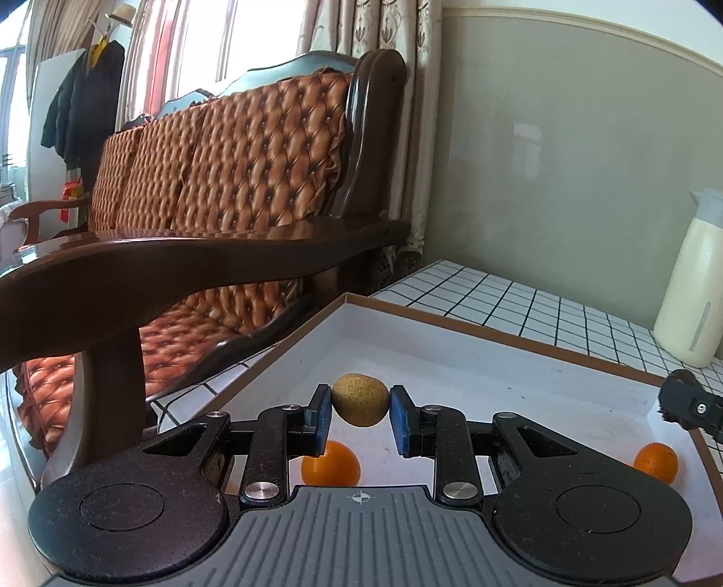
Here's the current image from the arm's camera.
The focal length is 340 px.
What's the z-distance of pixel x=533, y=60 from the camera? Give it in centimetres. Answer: About 44.5 cm from the camera.
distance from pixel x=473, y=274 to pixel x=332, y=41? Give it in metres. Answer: I'd say 0.584 m.
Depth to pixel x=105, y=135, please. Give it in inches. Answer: Roughly 50.1 in.
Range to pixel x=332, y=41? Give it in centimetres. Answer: Close to 56.0 cm.
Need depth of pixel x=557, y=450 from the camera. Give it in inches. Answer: Maybe 2.9 in.
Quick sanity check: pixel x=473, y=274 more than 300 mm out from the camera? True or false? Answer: True
